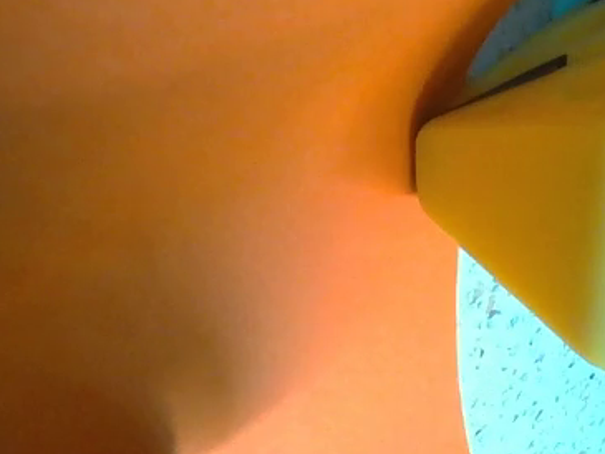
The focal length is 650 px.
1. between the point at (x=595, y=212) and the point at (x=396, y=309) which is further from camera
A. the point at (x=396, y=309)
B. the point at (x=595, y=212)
A
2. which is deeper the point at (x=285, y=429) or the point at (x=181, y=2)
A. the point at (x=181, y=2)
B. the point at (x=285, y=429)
B
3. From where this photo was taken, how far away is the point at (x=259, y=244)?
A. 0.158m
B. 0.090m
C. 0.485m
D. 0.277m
B
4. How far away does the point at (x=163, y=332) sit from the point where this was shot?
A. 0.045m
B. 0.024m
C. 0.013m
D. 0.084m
D
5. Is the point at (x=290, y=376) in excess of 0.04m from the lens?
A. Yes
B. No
A
